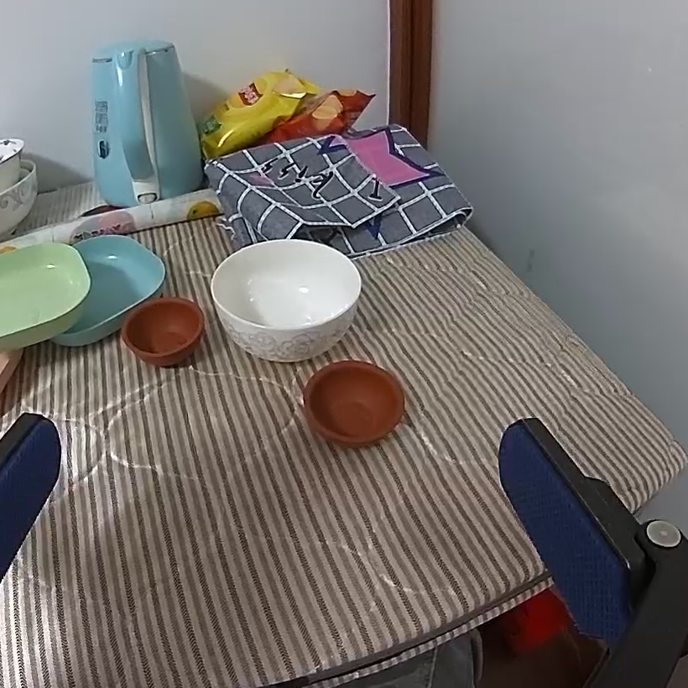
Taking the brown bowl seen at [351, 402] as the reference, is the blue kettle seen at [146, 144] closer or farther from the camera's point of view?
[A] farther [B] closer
[A]

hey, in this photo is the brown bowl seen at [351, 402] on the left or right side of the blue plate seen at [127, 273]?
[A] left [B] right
[B]

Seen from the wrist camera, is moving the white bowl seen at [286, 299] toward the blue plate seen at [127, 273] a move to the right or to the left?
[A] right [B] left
[B]

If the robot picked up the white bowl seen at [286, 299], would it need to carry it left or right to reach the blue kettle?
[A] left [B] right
[A]

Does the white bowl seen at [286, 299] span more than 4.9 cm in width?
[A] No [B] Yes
[B]

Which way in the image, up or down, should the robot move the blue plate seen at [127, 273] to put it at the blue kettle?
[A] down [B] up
[B]

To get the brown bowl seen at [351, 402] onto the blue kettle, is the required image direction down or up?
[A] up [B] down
[A]

